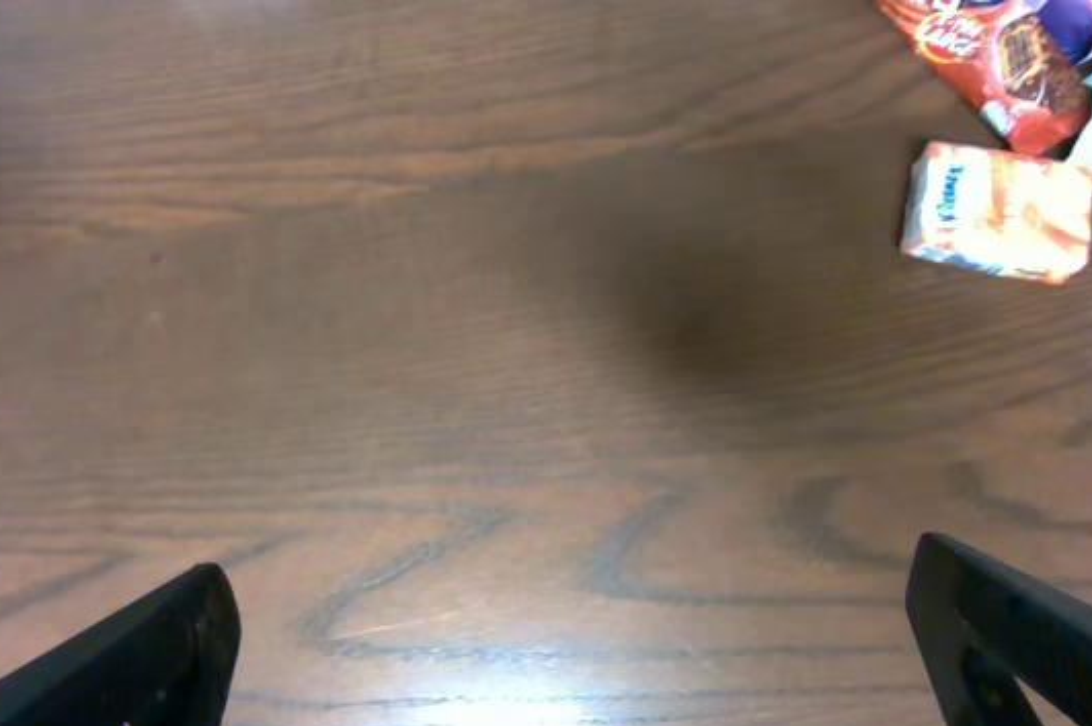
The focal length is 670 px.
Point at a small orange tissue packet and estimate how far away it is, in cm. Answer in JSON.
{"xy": [1000, 204], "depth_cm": 29.8}
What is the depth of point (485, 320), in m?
0.34
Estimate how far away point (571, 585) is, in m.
0.31
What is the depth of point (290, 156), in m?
0.38
